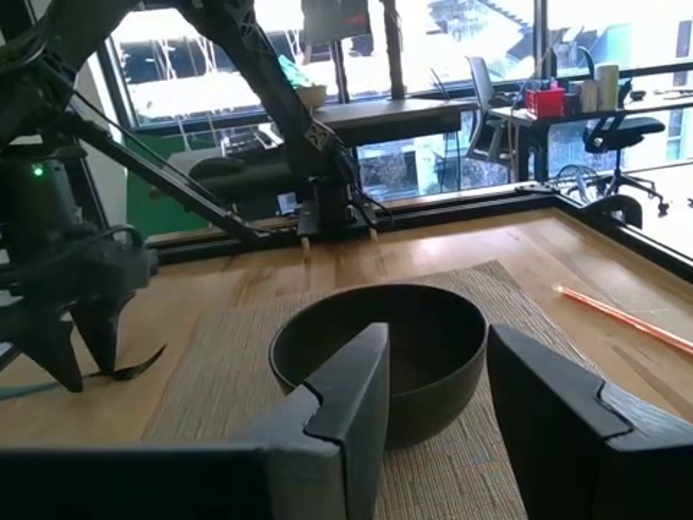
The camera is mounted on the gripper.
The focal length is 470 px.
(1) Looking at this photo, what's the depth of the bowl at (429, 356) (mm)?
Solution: around 366 mm
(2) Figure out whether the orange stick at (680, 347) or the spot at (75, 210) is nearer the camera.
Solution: the orange stick at (680, 347)
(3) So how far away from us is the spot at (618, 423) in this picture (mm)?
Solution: around 57 mm
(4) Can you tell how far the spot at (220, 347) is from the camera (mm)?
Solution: around 497 mm
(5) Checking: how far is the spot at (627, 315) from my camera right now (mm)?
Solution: around 421 mm
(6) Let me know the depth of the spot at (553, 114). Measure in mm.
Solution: around 2350 mm
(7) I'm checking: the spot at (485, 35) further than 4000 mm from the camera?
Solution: no
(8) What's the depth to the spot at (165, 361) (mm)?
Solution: around 487 mm
